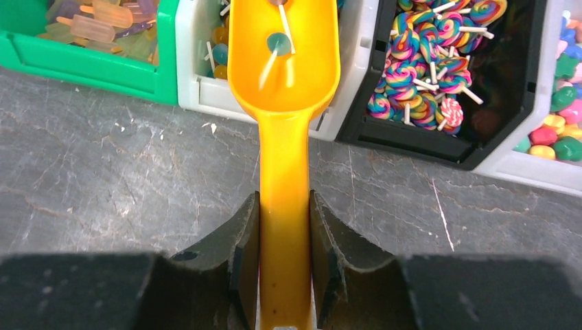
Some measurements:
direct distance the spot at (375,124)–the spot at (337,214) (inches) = 3
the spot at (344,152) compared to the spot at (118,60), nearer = spot at (118,60)
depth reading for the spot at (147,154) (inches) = 9
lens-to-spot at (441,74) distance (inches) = 9
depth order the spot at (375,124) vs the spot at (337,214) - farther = spot at (337,214)
